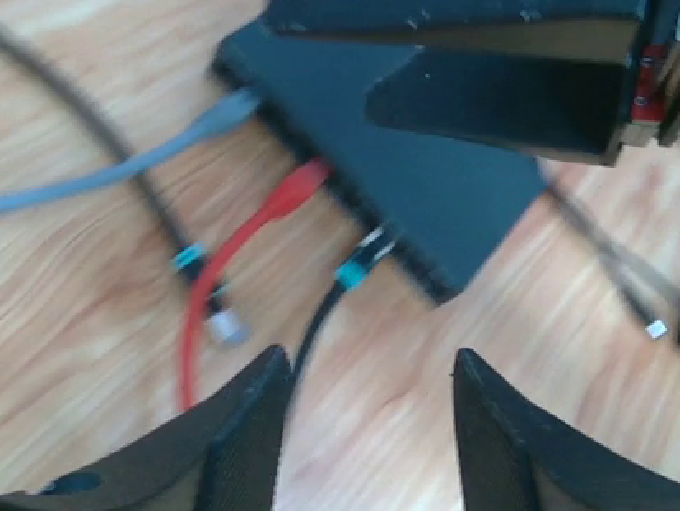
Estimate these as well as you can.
camera range to point [254, 106] = 29.3 centimetres.
depth at point [516, 40] = 12.5 centimetres.
point [600, 205] observed depth = 39.7 centimetres.
camera distance point [200, 210] minus point [603, 27] = 17.1 centimetres.
distance camera to point [316, 437] = 26.8 centimetres.
camera depth of point [369, 414] = 28.2 centimetres.
